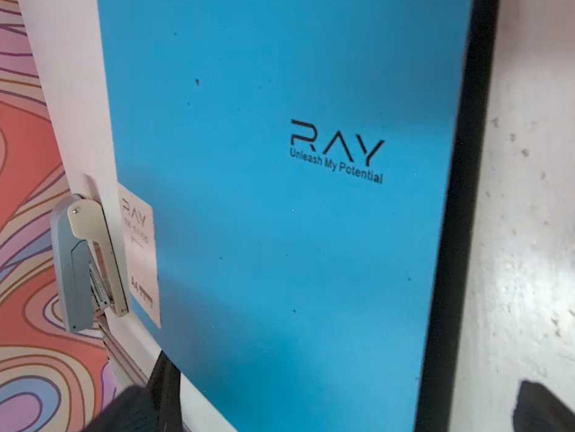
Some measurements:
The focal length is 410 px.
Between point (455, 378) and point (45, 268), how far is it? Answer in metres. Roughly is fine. About 0.70 metres apart.
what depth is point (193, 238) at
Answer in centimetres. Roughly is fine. Point (193, 238) sits about 24 centimetres away.
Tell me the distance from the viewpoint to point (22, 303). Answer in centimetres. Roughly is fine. The camera is 69 centimetres from point (22, 303).
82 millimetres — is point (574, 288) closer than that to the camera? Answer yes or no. No
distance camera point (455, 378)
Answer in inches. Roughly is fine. Looks like 6 inches.
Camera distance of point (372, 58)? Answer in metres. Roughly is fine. Depth: 0.12 metres.
